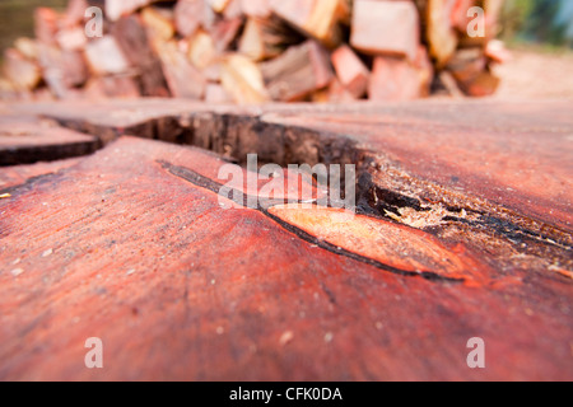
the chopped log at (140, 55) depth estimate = 1159 millimeters
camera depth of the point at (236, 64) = 1004 millimeters
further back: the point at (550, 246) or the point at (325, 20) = The point at (325, 20)
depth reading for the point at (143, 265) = 328 millimeters
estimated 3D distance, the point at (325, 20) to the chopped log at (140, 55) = 651 millimeters
